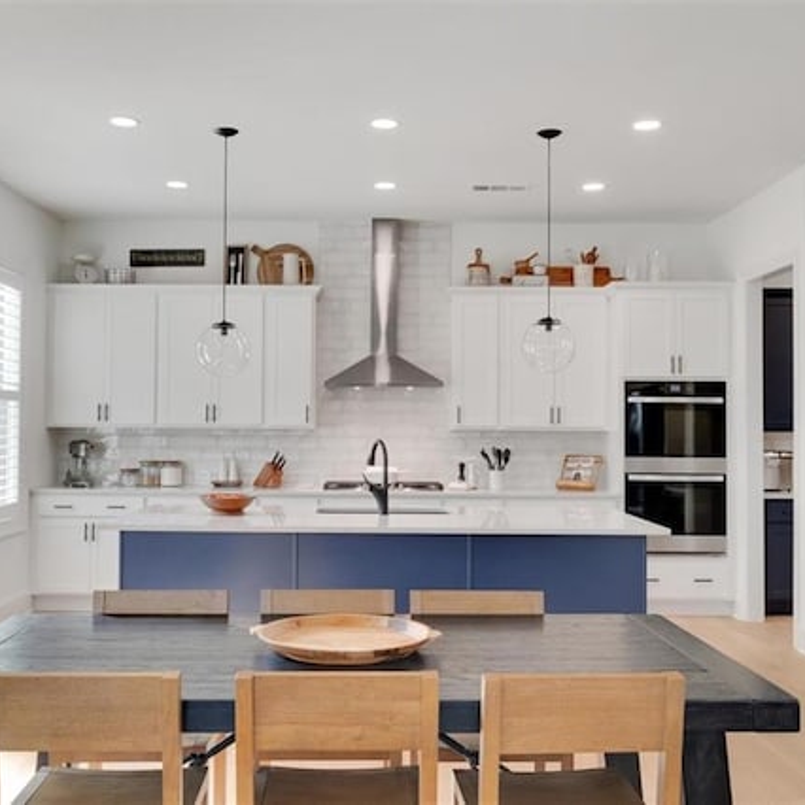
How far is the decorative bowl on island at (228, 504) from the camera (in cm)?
451.6
